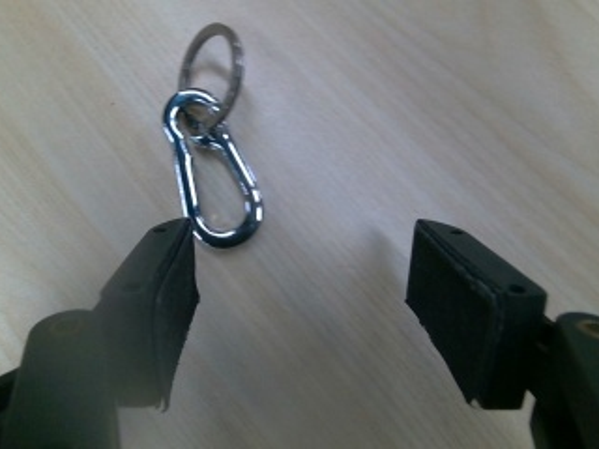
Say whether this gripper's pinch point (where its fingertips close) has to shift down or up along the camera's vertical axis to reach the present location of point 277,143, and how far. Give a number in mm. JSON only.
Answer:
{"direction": "up", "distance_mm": 32}

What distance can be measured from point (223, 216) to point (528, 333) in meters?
0.084

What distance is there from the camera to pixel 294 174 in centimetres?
12.6

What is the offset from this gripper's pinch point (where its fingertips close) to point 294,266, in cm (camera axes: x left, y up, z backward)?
(0.1, -0.6, -1.1)

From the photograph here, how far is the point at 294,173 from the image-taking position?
0.126m

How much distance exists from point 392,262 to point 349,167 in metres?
0.032

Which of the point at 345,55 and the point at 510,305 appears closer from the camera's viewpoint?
the point at 510,305

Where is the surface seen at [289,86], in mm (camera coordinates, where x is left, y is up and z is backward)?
(3, 44, -129)

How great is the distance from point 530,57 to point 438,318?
9.6cm

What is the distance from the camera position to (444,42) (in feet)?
0.432

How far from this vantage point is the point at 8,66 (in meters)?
0.125

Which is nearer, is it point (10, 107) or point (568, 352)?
point (568, 352)

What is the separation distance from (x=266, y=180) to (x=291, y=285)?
0.033m

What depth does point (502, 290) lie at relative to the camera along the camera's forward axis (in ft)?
0.226

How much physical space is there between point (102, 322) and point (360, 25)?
116 mm

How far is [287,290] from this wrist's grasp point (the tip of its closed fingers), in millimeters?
18

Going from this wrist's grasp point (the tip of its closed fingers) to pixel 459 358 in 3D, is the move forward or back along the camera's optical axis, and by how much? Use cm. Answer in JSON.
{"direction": "back", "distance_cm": 3.3}

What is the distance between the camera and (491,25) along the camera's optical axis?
0.436 feet

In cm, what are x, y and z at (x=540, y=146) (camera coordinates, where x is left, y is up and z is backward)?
(-7.3, 2.4, -13.0)

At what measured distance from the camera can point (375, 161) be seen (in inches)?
5.03

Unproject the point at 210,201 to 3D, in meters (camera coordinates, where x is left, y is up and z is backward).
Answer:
(0.028, 0.007, -0.125)

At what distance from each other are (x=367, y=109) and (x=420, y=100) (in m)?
0.017

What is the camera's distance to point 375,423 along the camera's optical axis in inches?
4.78

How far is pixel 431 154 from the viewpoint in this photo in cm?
12.9
